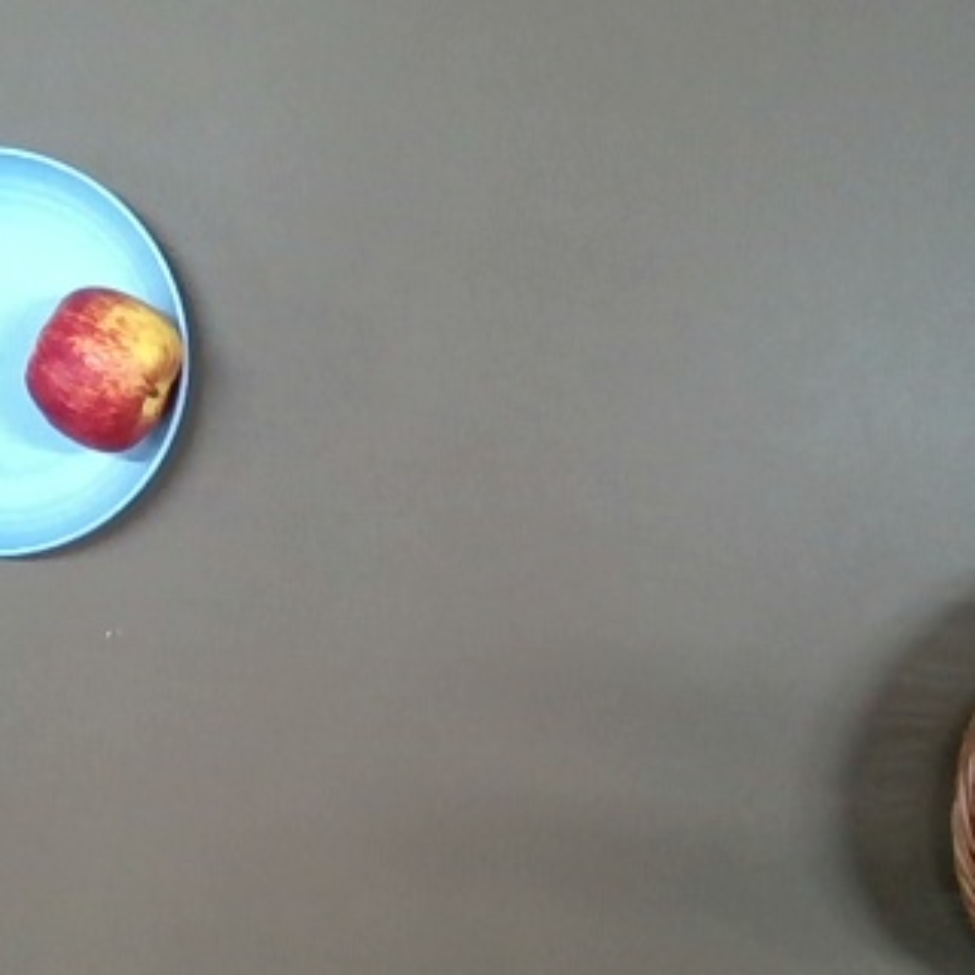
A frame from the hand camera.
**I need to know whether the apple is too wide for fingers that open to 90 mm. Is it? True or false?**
false

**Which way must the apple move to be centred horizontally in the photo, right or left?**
right

